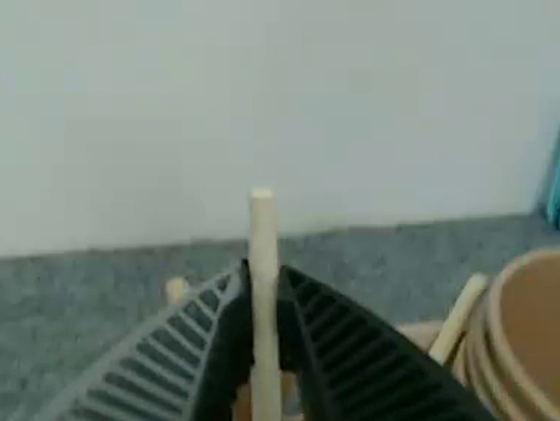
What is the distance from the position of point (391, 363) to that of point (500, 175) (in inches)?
21.76

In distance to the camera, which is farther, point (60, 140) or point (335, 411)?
point (60, 140)

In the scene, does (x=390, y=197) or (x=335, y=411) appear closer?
(x=335, y=411)

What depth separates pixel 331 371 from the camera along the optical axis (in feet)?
0.331

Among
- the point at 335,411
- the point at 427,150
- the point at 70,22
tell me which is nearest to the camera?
the point at 335,411

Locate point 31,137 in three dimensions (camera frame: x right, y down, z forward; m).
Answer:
(-0.164, -0.049, 0.453)

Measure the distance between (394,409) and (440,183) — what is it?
530mm

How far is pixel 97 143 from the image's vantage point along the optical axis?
0.471 metres

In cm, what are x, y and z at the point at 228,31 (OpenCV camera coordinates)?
(-3.4, -12.0, 44.6)

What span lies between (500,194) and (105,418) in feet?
1.934

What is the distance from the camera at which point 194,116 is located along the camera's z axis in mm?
484

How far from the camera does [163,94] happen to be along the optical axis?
1.523 ft

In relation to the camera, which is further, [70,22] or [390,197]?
[390,197]

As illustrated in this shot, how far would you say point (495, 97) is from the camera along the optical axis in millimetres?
562

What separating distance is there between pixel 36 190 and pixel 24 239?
0.042 meters

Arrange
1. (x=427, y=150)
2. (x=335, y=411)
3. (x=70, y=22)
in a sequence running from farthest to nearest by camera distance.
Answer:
(x=427, y=150) → (x=70, y=22) → (x=335, y=411)

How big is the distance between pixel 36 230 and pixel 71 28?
15.6cm

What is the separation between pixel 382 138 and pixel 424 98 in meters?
0.048

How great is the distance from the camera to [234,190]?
1.756ft

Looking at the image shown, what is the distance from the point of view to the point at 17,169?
465mm

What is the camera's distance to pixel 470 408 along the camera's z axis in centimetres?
8.8

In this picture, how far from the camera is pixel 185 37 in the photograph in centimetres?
44.1

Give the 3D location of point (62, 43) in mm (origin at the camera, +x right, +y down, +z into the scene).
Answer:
(-135, -104, 421)
